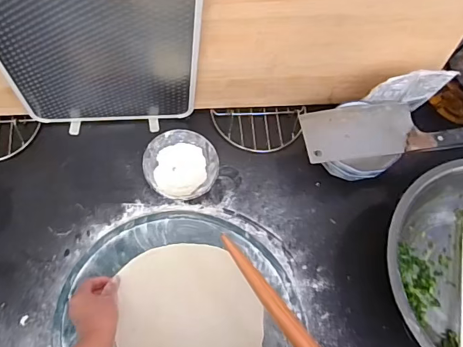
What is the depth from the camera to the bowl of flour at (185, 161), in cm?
68.8
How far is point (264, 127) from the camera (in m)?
0.73
